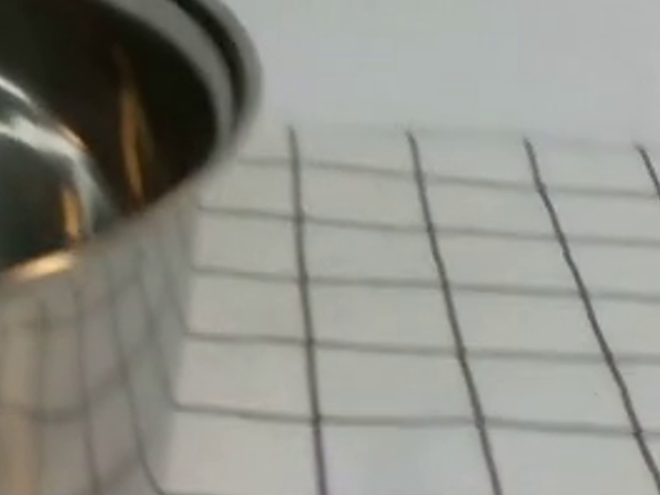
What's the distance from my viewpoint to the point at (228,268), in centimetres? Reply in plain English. From the viewpoint of this photo, the point at (228,268) is 49.1 centimetres away.
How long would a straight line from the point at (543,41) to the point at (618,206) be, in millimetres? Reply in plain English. The segment joining the point at (543,41) and the point at (618,206) has a length of 72 millimetres.
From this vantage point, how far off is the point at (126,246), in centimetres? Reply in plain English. The distance between the lens and the point at (126,246) is 26.8 centimetres.
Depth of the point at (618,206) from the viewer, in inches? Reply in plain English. The point at (618,206) has a depth from the camera of 22.1 inches.
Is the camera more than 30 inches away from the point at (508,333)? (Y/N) N.
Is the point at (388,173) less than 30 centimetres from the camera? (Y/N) N.
